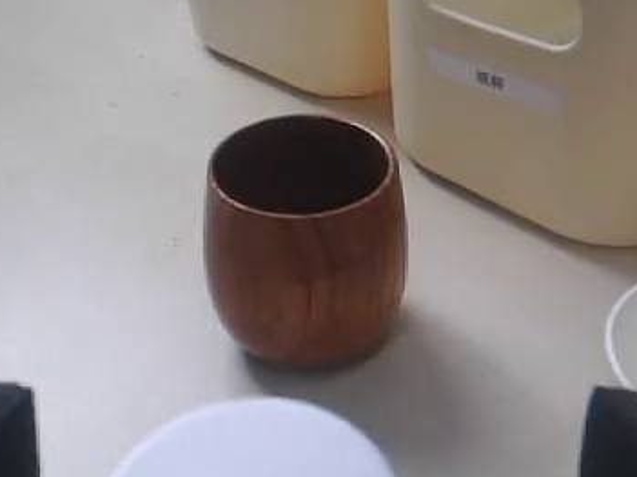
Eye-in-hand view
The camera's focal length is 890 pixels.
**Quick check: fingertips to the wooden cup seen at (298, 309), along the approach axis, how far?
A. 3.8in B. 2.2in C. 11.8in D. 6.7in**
D.

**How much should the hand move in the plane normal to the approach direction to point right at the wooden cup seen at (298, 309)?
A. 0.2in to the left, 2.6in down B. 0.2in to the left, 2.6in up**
A.

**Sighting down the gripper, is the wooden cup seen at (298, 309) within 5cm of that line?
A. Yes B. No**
B.

